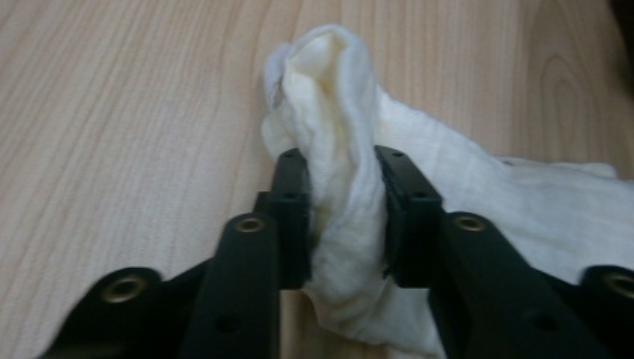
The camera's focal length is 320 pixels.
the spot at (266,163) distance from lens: 4.4 inches
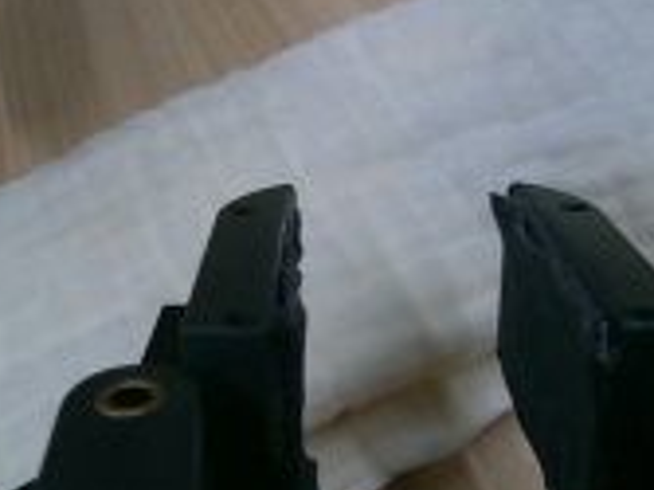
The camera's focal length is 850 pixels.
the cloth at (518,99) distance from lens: 5.5 inches
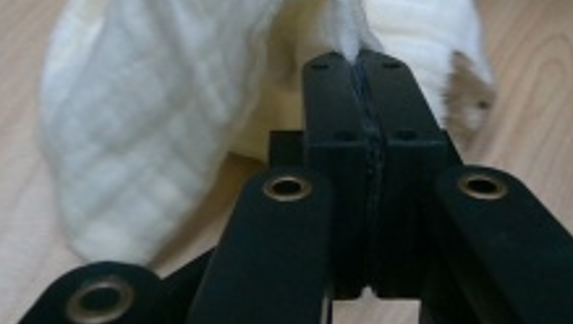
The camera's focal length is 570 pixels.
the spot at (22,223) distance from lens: 6.7 inches
